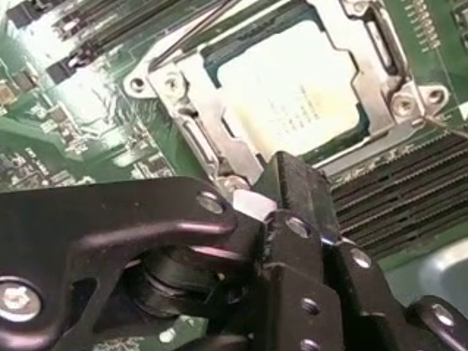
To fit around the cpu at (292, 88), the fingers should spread 4.9 centimetres.
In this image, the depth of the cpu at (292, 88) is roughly 20.8 centimetres.
